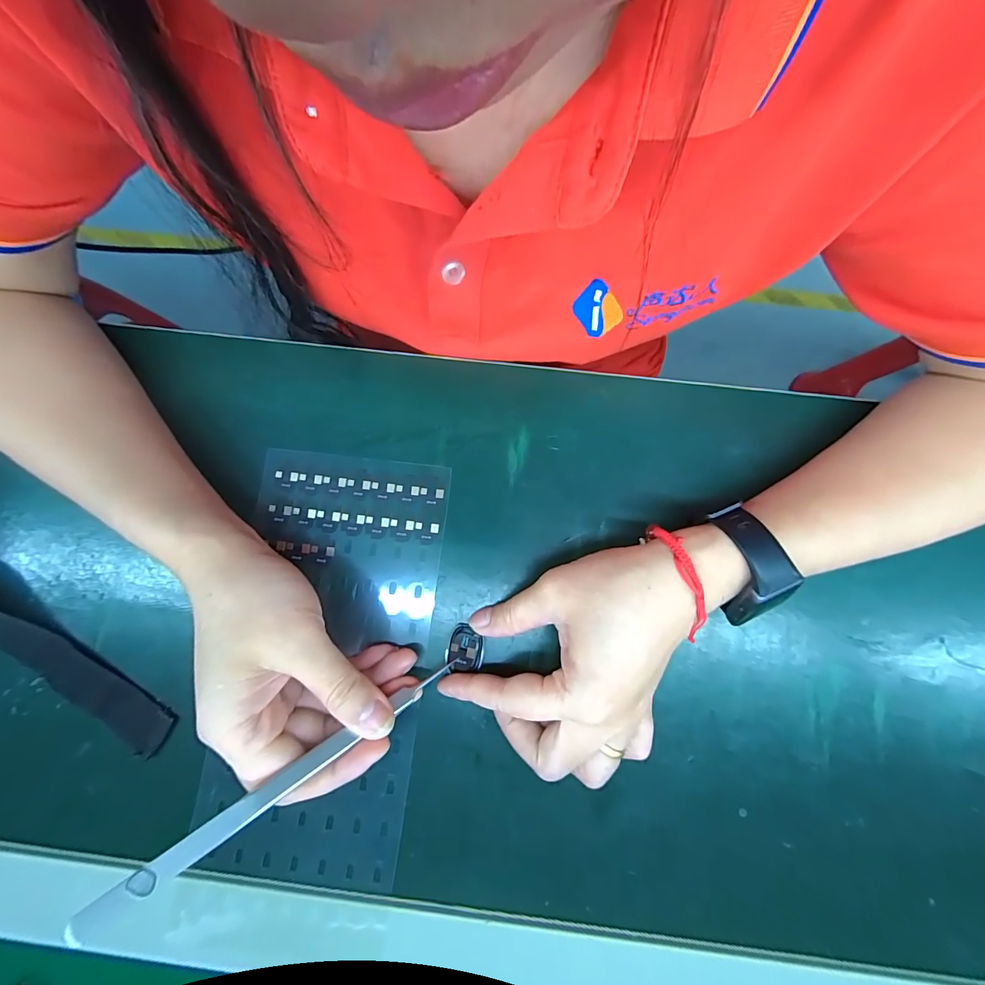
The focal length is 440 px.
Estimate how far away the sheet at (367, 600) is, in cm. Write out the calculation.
Opposite edges: (351, 456), (288, 881)
True size across the line of sight ≈ 23.9 cm
Size in pixels = √((351 − 288)² + (881 − 456)²) = 430 px
Distance = focal length × true size / size in pixels = 440 × 23.9 / 430 = 24.5 cm
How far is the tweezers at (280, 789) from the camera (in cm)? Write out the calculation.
Opposite edges: (68, 946), (450, 663)
True size across the line of sight ≈ 20.5 cm
Size in pixels = √((450 − 68)² + (946 − 663)²) = 475 px
Distance = focal length × true size / size in pixels = 440 × 20.5 / 475 = 19.0 cm
